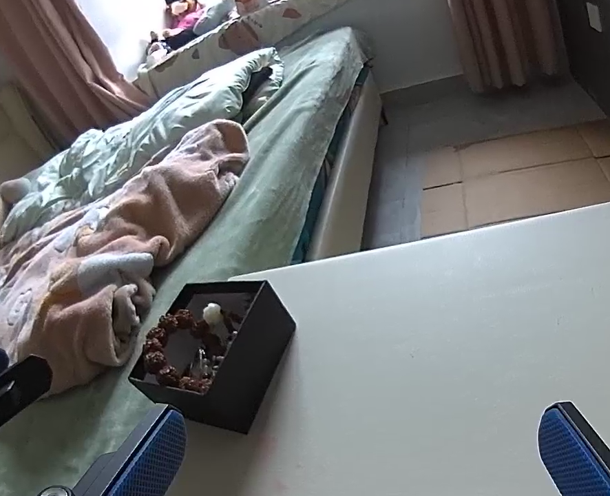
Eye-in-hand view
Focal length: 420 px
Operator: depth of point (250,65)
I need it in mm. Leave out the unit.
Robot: 1032
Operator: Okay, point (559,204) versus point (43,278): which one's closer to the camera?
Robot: point (43,278)
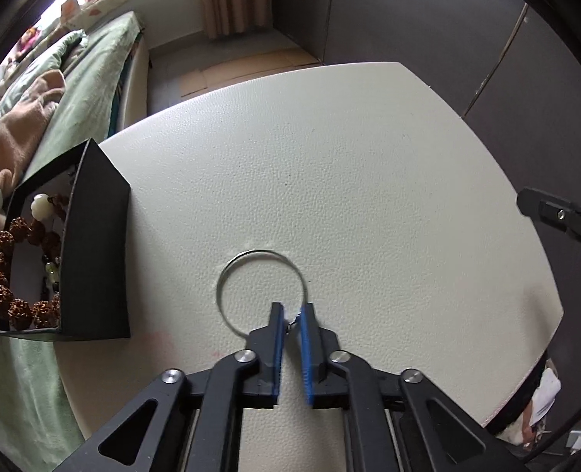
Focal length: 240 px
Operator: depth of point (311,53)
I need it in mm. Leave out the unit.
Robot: 972
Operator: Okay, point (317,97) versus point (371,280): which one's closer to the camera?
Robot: point (371,280)
